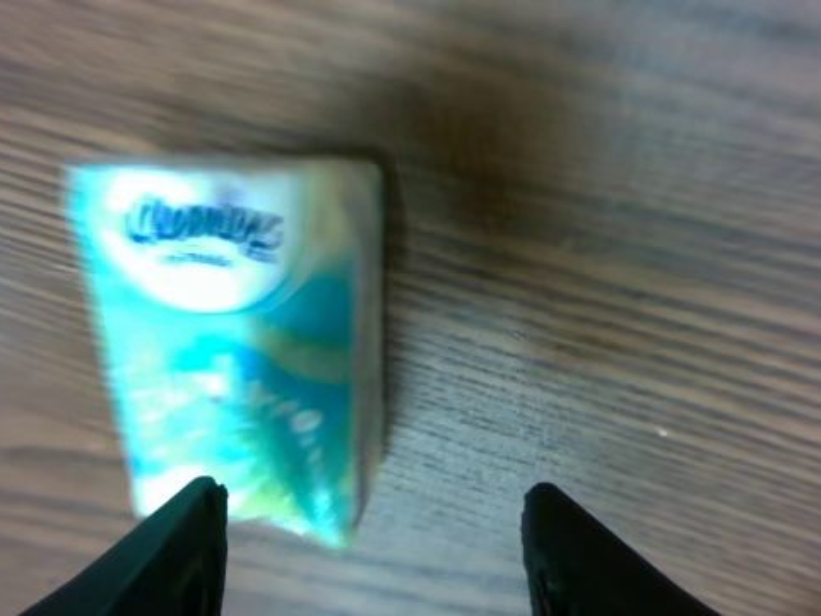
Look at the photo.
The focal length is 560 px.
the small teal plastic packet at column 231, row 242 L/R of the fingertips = left
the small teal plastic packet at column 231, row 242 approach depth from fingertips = 1.4 centimeters
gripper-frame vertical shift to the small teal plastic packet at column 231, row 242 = up: 4.3 centimeters
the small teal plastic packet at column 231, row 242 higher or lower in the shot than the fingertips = higher
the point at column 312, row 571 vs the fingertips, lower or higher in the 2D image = lower
